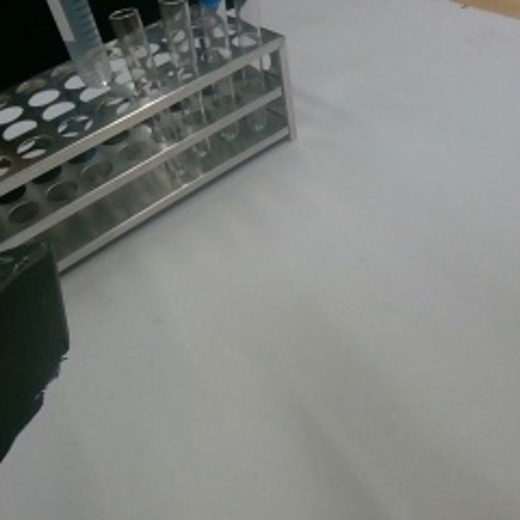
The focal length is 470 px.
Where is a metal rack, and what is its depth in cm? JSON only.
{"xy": [40, 167], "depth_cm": 23.2}
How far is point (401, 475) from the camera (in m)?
0.179
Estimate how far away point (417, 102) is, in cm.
34.1
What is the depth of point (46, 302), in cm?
8.0
